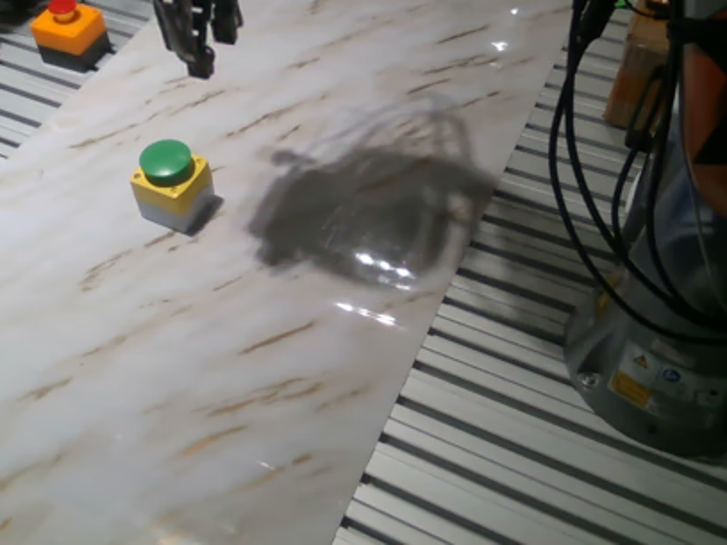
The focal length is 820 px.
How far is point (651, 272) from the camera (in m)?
0.70
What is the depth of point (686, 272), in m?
0.68
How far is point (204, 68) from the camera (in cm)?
80.9
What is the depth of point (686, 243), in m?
0.68
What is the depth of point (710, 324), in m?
0.67
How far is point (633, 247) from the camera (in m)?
0.72
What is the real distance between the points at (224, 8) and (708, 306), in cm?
53.3
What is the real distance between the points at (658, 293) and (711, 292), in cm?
4.2
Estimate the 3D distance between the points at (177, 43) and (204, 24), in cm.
3.1
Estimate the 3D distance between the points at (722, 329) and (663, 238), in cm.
8.7
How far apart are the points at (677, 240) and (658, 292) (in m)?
0.05
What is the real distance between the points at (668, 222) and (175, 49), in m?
0.47
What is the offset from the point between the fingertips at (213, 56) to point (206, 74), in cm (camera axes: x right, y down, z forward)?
-0.3, 2.4, -3.2
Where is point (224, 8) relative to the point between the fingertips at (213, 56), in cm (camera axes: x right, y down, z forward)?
1.2, -4.8, -0.5
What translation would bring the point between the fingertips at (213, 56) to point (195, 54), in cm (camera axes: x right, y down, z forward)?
-1.0, 0.9, -5.5
